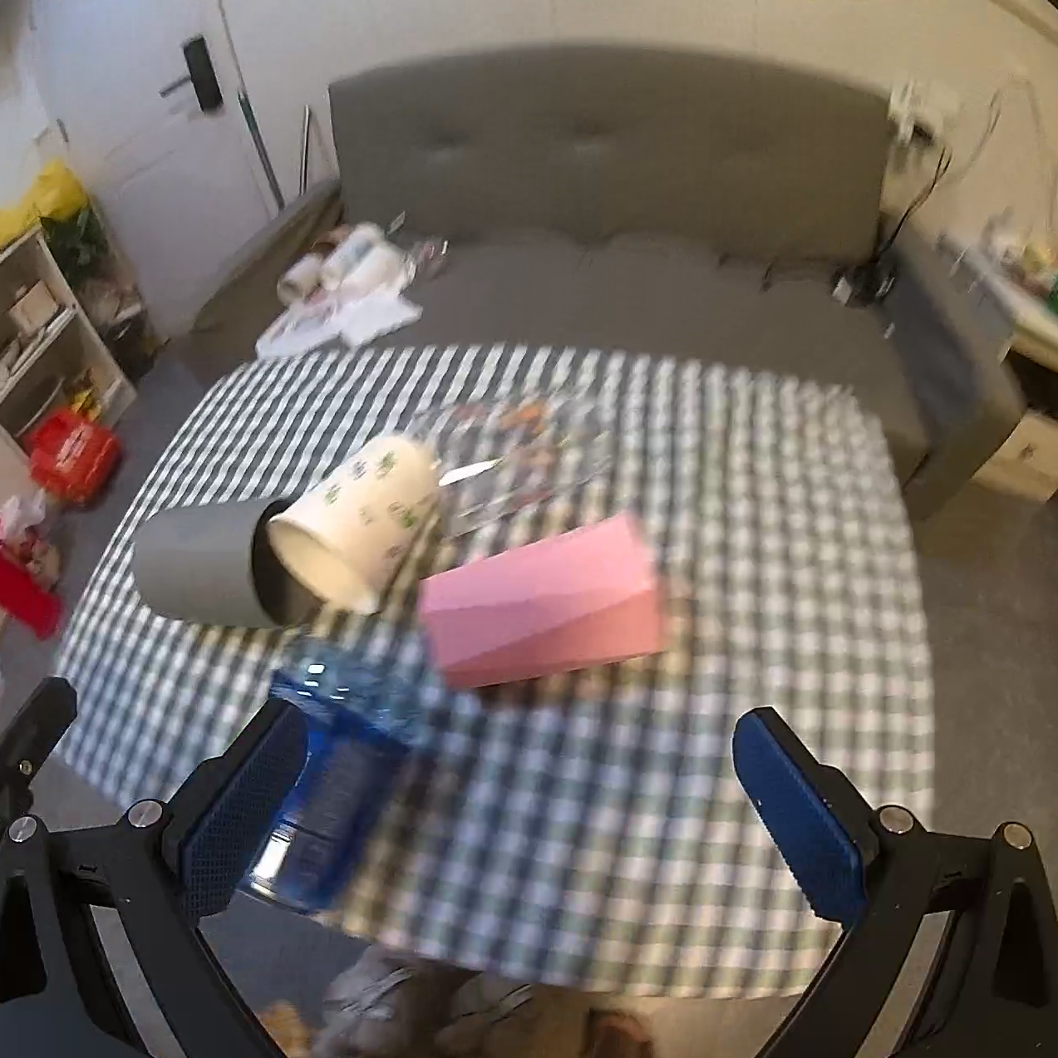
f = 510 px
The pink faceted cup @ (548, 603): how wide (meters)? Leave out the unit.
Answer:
0.057
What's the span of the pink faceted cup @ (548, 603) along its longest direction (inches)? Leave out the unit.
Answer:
3.8
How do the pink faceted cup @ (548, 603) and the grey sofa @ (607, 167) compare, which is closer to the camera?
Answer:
pink faceted cup
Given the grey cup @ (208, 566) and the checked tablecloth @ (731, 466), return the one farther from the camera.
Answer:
checked tablecloth
